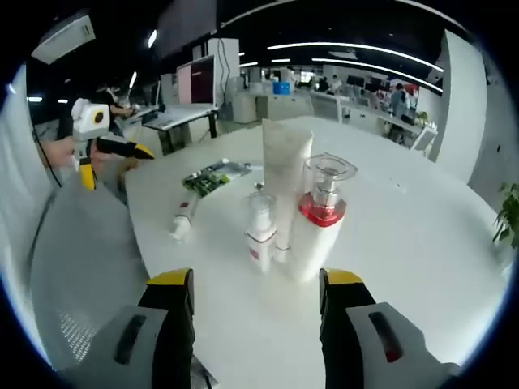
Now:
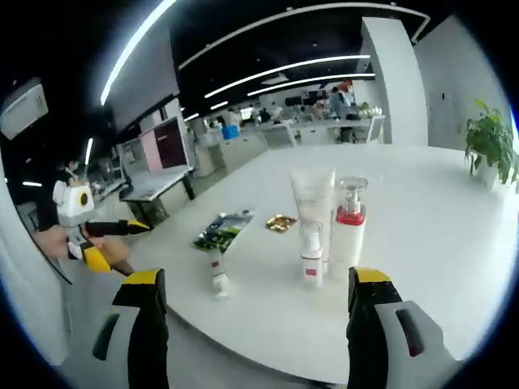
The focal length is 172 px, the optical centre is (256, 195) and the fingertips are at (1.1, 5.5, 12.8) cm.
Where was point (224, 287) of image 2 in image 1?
[179, 230]
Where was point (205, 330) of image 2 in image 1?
[145, 263]
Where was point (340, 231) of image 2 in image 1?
[299, 220]
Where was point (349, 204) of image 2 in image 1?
[319, 193]
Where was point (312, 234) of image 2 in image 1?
[259, 210]
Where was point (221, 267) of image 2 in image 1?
[188, 210]
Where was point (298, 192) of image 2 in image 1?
[265, 152]
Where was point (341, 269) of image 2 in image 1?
[296, 268]
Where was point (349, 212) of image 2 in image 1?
[318, 205]
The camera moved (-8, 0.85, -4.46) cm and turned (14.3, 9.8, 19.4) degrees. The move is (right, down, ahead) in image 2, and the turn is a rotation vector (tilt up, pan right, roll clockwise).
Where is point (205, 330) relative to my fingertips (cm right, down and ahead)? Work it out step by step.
Match in image 1: (145, 263)
Lens distortion: too large to triangulate
Depth: about 20.2 cm
Right of the camera: about -8.1 cm
Down from the camera: about 21.4 cm
Offset = (right, down, depth) - fingertips = (-8.1, 21.4, 20.2) - (1.1, 5.5, 12.8) = (-9.2, 15.9, 7.4) cm
Between the fingers? no
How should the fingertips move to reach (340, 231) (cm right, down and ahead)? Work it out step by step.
Match in image 1: (299, 220)
Lens distortion: too large to triangulate
Depth: about 19.7 cm
Right of the camera: about 10.7 cm
Down from the camera: about 4.6 cm
Offset = (right, down, depth) - fingertips = (10.7, 4.6, 19.7) - (1.1, 5.5, 12.8) = (9.6, -0.9, 6.9) cm
Between the fingers? no
